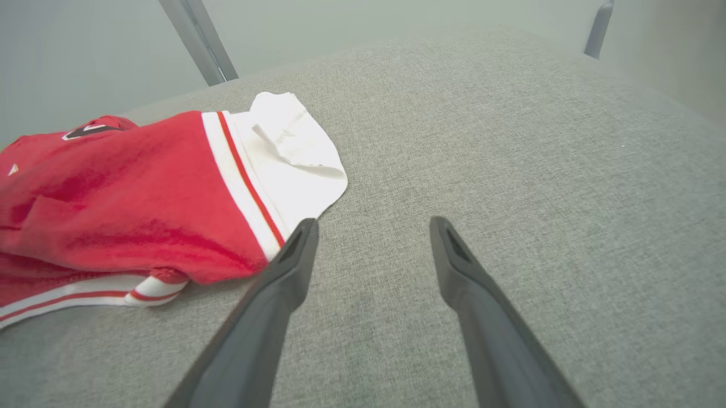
* **the surface at x=364, y=242 camera distance:** 0.154 m
* **camera range to the surface at x=568, y=199:** 0.158 m
* **the surface at x=406, y=194 depth (from camera):** 0.172 m
* **depth at the surface at x=552, y=162:** 0.176 m
